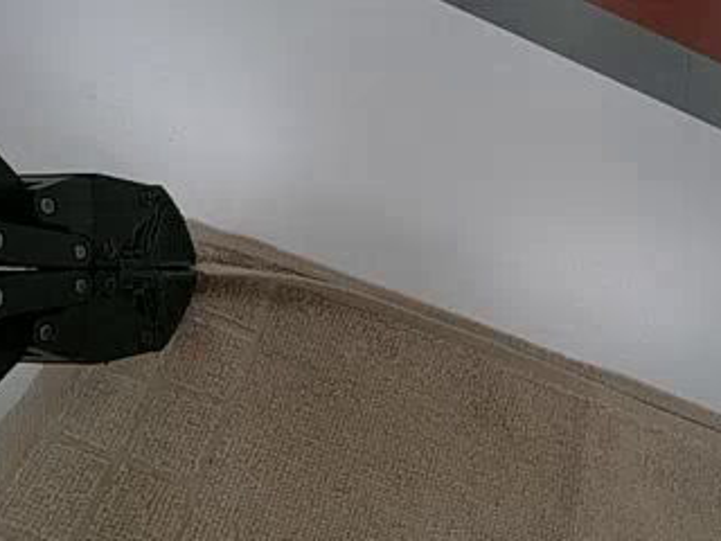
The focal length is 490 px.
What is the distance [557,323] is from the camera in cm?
24.8

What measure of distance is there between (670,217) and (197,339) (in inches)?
10.90

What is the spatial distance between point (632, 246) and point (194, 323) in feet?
0.784

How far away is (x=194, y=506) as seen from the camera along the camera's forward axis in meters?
0.177

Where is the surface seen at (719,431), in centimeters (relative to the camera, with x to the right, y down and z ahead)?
(18.0, 8.1, 24.3)

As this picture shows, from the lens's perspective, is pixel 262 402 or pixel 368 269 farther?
pixel 368 269

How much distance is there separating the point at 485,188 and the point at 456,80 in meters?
0.078

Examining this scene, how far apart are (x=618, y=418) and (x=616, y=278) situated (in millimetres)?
76

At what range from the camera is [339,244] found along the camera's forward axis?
0.239 meters

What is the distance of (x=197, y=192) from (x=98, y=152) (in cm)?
5.1

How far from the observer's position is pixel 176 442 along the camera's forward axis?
0.601ft

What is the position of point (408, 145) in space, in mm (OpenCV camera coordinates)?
(27, -70, 272)

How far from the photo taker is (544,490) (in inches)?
8.40

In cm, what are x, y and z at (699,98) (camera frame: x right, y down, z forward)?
(117.1, -59.7, 167.2)

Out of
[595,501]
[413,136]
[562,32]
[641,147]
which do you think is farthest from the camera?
[562,32]

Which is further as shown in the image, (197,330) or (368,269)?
(368,269)

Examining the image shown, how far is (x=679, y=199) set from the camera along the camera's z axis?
30.0 cm

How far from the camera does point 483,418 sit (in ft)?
0.725

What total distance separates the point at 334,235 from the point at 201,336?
80mm

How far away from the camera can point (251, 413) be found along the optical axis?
0.193 m

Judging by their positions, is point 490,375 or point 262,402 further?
point 490,375

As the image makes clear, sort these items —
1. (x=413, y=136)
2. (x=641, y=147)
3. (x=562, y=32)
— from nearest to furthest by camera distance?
(x=413, y=136) → (x=641, y=147) → (x=562, y=32)

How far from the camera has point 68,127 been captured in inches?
9.13
